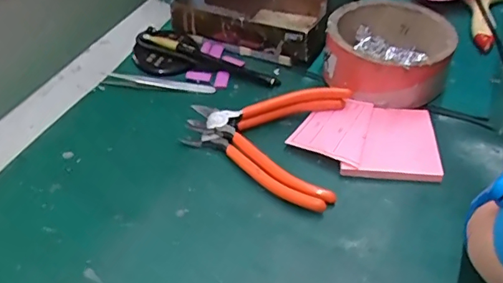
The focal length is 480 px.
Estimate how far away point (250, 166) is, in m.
0.406
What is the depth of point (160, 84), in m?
0.482
